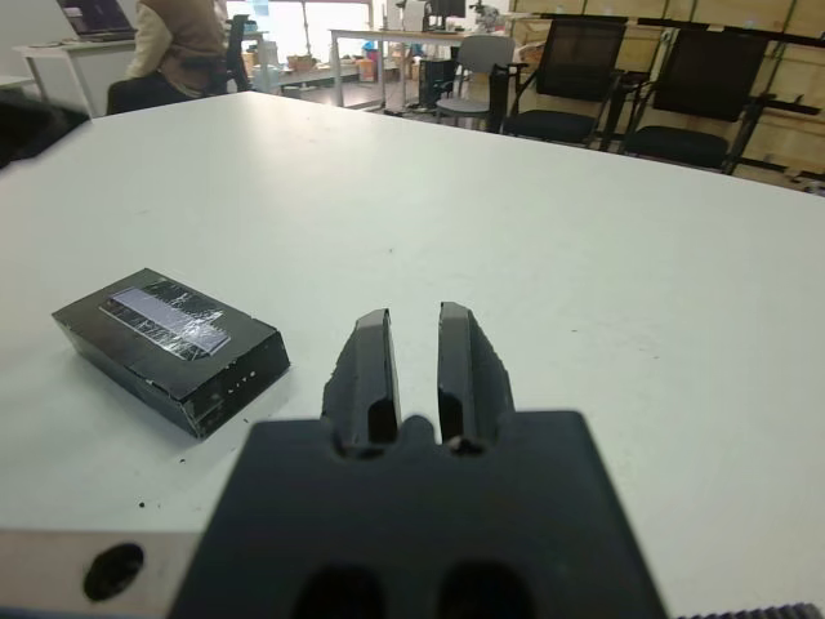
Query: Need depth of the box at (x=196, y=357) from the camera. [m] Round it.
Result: 0.18 m.
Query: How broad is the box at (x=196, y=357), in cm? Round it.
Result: 6 cm
